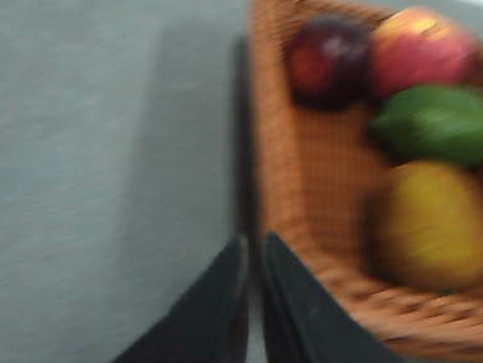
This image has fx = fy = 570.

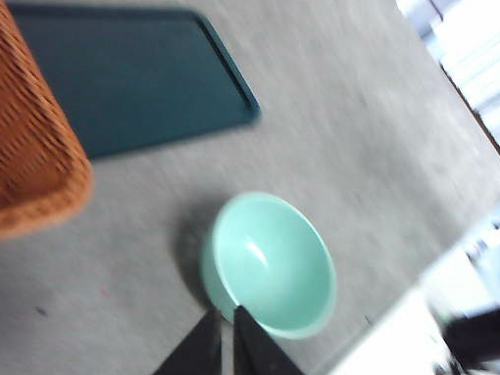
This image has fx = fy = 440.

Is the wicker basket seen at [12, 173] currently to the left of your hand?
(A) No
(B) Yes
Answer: (B) Yes
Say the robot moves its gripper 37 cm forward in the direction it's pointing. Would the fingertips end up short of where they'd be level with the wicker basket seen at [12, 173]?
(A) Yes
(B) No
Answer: (B) No
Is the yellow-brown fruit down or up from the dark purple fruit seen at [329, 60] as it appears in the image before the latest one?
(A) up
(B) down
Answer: (B) down
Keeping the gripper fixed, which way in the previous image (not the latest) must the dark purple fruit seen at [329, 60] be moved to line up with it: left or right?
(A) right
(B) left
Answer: (B) left
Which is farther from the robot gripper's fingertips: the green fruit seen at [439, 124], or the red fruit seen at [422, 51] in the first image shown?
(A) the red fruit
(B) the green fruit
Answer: (A) the red fruit
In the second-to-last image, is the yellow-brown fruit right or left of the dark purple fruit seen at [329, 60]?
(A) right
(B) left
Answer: (A) right
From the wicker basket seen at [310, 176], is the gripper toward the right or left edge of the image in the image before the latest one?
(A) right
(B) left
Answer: (B) left
